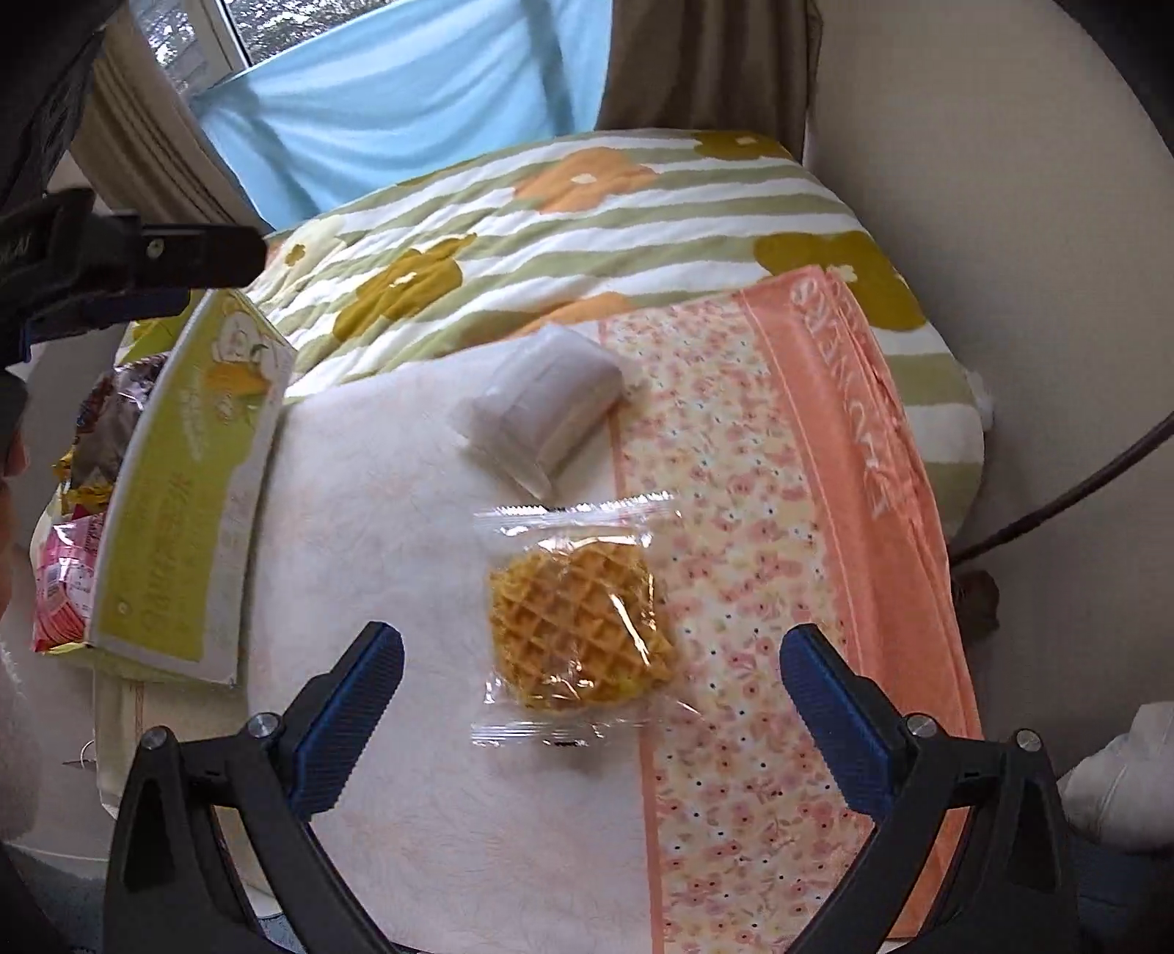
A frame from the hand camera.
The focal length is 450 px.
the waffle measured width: 2.9 inches
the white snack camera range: 9.6 inches
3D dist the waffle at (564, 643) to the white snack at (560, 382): 5.5 inches
